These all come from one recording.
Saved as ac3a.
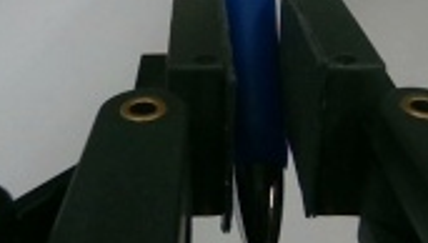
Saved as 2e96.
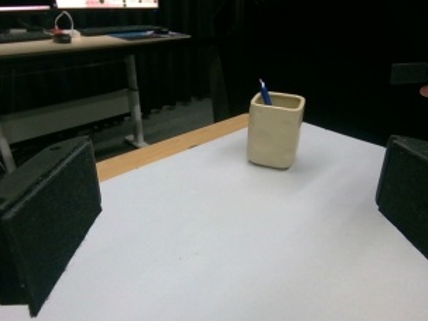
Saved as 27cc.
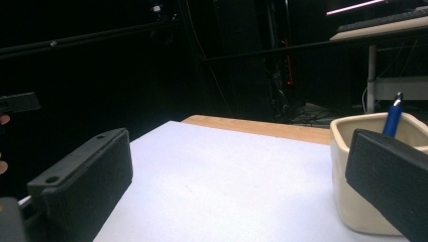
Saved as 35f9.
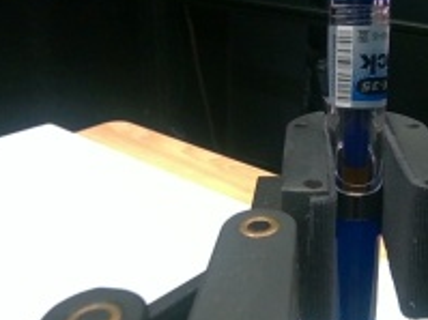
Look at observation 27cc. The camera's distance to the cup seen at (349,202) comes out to 8.9 inches.
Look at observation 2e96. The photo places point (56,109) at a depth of 62.4 inches.
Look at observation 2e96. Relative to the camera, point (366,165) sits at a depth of 20.7 inches.
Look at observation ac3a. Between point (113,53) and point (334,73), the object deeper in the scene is point (113,53).
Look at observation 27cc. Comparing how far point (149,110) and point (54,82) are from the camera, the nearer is point (54,82).
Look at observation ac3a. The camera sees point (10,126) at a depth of 9.2 inches.
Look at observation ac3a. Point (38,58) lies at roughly 9.8 inches from the camera.
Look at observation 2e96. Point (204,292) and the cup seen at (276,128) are 10.7 inches apart.
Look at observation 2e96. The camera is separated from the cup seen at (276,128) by 18.7 inches.
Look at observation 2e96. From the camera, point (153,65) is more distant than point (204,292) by 81.4 inches.
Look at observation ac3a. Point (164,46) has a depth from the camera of 10.0 inches.
